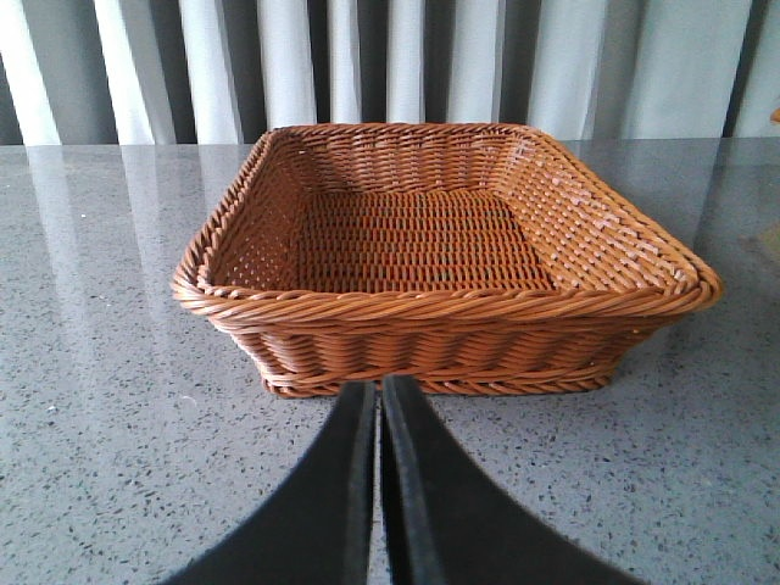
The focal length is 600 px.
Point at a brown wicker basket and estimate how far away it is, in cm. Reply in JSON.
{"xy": [445, 306], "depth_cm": 24.4}
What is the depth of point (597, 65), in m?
0.73
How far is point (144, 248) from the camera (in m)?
0.46
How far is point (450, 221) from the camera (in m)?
0.48
